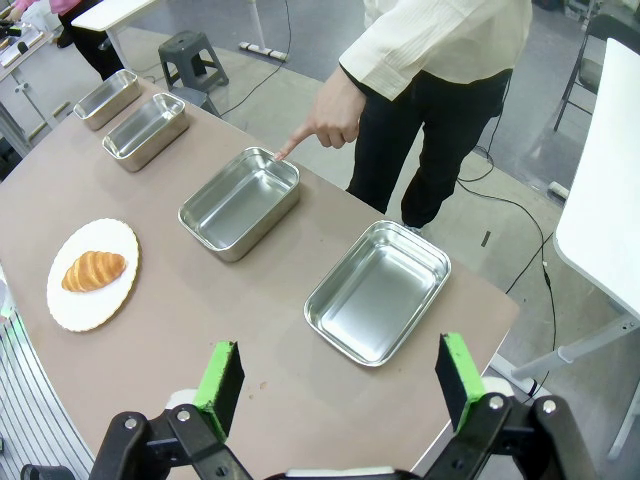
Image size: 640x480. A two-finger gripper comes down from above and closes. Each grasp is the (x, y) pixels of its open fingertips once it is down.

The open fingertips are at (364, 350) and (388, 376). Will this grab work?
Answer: No

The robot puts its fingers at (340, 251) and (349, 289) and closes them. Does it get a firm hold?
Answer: No

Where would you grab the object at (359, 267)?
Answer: [[354, 230], [367, 271]]

